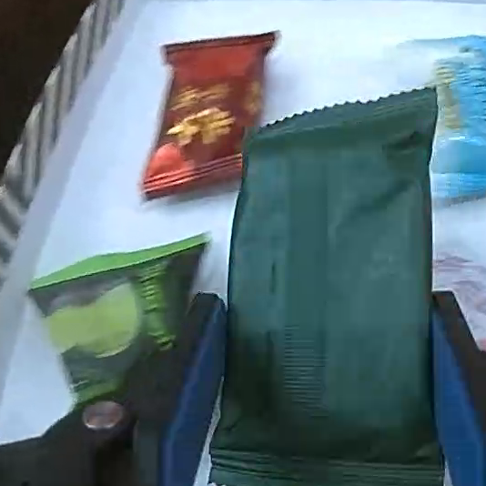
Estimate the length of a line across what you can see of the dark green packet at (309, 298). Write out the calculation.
Actual span ~ 4.4 cm
Edge pixels: (228, 298), (429, 298)
Span in pixels = 429 - 228 = 201 px
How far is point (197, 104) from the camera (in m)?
0.203
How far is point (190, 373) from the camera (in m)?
0.091
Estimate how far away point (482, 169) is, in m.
0.189
